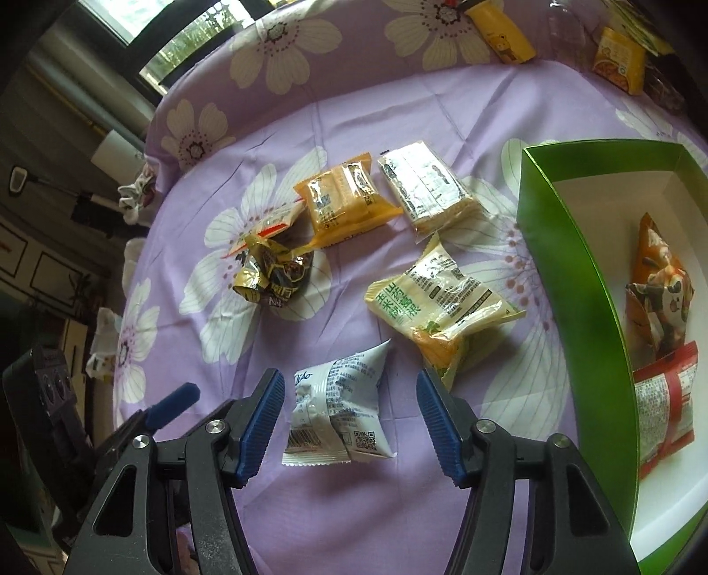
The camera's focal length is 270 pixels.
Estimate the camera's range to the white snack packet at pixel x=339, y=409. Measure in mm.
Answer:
140 mm
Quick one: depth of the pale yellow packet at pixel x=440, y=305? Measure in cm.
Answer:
15.7 cm
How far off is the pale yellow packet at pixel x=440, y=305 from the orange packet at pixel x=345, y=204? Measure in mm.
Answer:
115 mm
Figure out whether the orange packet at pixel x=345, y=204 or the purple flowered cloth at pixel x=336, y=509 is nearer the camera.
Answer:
the purple flowered cloth
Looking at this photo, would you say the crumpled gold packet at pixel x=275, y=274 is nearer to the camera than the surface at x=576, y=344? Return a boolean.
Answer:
false
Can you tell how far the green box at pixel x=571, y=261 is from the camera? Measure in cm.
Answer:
10.6 cm
